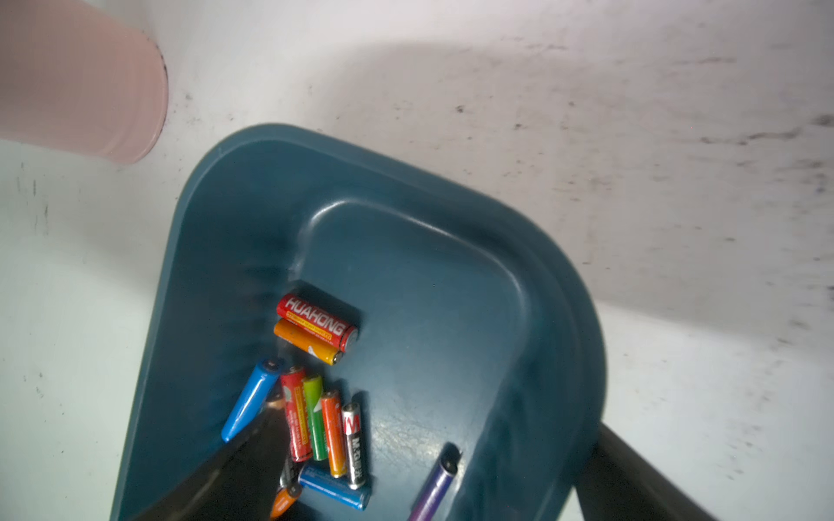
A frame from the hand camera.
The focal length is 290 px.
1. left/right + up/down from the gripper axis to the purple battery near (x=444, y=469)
1.4 cm to the right / 7.3 cm down
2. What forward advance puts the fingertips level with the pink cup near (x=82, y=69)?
roughly 13.4 cm
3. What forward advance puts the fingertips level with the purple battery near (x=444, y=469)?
roughly 2.9 cm
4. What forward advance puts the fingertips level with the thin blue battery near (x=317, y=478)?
roughly 3.8 cm
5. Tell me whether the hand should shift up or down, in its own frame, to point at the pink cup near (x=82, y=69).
up
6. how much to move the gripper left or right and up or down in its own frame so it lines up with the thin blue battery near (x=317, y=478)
6.0 cm to the left / 9.8 cm down
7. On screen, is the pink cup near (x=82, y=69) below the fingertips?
no
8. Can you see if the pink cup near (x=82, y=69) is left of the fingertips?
yes
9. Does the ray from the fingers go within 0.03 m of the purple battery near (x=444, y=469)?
no
